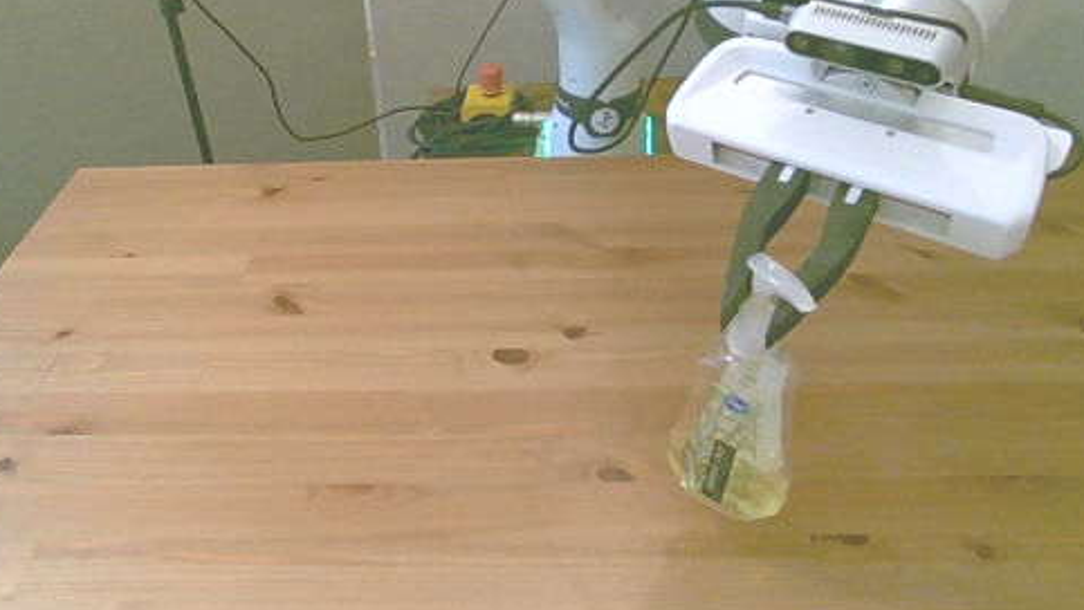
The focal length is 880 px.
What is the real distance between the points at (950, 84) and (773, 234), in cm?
13.0
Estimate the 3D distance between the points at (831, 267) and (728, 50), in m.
0.150
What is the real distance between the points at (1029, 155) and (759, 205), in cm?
13.2
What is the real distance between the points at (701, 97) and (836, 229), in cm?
11.6
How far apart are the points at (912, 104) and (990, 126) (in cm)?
4.0
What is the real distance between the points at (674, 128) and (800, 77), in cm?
7.7
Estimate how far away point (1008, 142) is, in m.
0.453
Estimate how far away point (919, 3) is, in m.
0.490
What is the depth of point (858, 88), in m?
0.498
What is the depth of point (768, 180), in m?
0.489
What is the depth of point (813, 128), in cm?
49.2
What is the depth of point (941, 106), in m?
0.477
